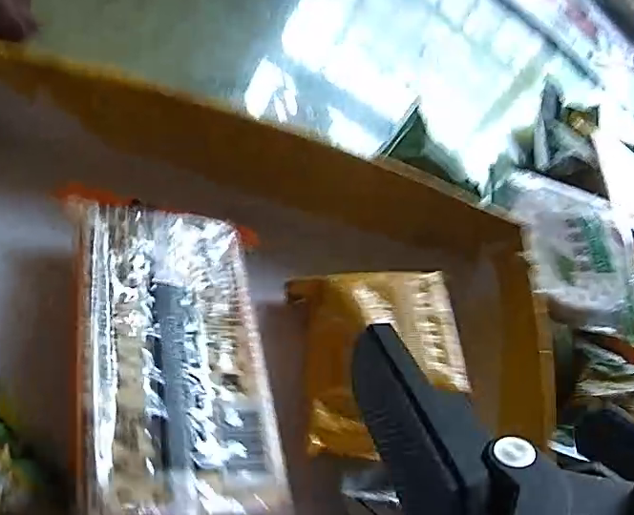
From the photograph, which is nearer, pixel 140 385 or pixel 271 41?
pixel 140 385

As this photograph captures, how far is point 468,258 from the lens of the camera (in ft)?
0.823

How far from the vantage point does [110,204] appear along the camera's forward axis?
175mm

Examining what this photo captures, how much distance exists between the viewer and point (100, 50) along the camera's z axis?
0.254 metres

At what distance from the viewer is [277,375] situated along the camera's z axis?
195 millimetres

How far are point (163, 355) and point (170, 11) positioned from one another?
0.674 ft

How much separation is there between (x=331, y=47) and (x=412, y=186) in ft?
0.453

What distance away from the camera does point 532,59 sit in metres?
0.422

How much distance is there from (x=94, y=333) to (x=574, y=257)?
21.9 cm

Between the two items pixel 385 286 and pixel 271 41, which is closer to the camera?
pixel 385 286

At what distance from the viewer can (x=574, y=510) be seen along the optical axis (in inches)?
3.01

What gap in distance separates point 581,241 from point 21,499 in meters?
0.258

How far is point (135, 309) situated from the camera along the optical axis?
0.158 metres

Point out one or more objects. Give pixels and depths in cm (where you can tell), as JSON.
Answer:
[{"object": "gold pack", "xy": [347, 320]}, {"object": "long orange-edged cracker pack", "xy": [176, 384], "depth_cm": 15.0}, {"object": "yellow-walled box", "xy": [252, 127], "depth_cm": 20.0}]

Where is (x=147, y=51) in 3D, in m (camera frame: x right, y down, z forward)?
(-0.080, -0.101, 0.265)

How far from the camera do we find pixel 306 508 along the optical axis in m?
0.175

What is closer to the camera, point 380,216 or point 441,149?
point 380,216

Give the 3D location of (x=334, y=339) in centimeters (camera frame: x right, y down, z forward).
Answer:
(0.6, 2.7, 19.1)
